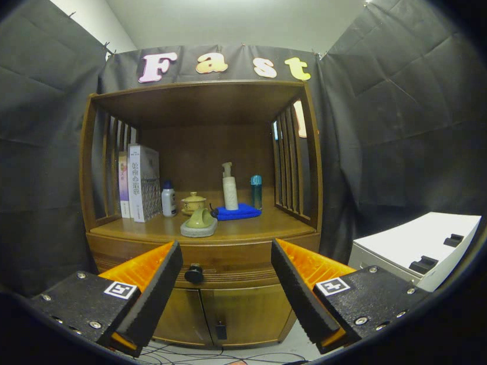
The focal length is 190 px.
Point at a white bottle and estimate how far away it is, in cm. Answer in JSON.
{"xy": [229, 181], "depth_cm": 61.9}
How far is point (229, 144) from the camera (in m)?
0.713
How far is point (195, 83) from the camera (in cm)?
39.4
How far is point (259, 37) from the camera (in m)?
1.765
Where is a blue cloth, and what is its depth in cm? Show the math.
Location: (247, 211)
Edges: (218, 213), (256, 209)
Span in pixels = √((256 - 218)² + (213 - 209)²) = 38 px
True span ≈ 11.3 cm
Depth = focal length × true span / span in pixels = 190 × 11.3 / 38 = 56.5 cm
